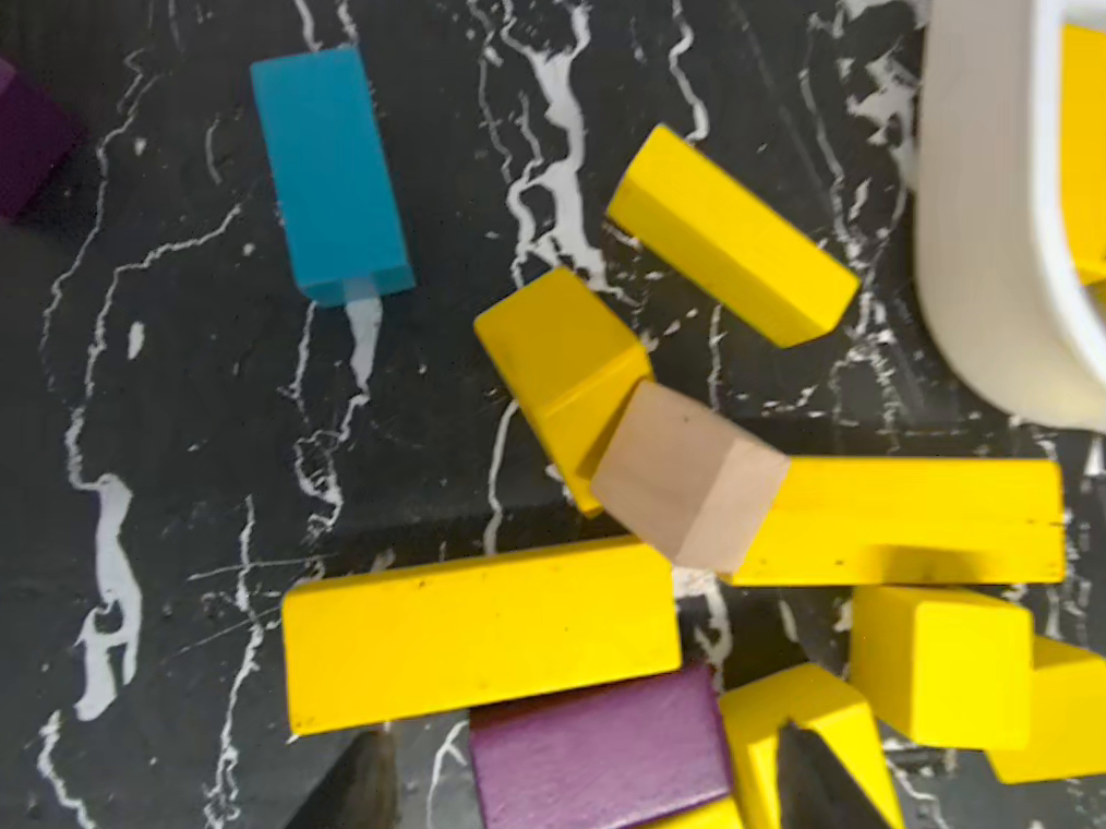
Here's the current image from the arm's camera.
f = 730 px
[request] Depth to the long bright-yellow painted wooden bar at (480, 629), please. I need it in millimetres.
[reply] 168 millimetres.
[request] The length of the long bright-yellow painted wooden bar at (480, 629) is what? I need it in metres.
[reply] 0.089 metres.
